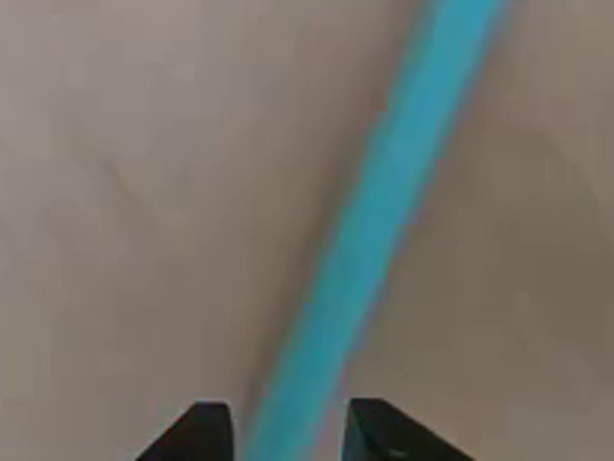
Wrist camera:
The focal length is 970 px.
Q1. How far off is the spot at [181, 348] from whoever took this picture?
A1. 12.4 centimetres.

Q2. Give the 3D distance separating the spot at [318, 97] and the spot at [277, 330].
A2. 2.9 centimetres.

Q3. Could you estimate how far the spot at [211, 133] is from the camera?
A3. 12.0 centimetres.

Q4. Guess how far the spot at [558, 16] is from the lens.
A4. 11.3 centimetres.

